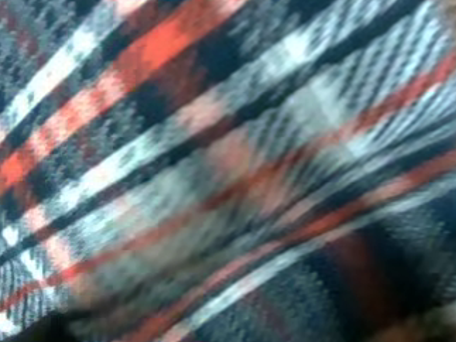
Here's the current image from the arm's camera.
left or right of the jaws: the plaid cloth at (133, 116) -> Left, judging by the image.
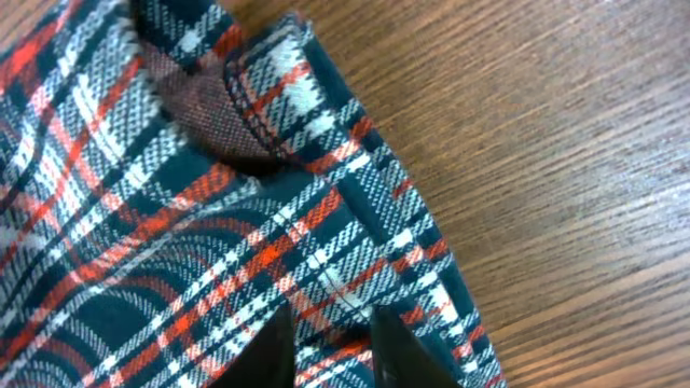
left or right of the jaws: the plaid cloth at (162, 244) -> Left, judging by the image.
